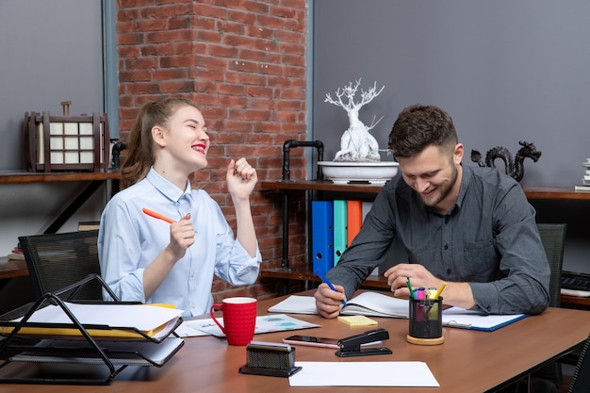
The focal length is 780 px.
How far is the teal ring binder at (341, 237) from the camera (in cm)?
375.0
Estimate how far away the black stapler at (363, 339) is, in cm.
170.7
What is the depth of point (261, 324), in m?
1.93
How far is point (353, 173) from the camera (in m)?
3.68
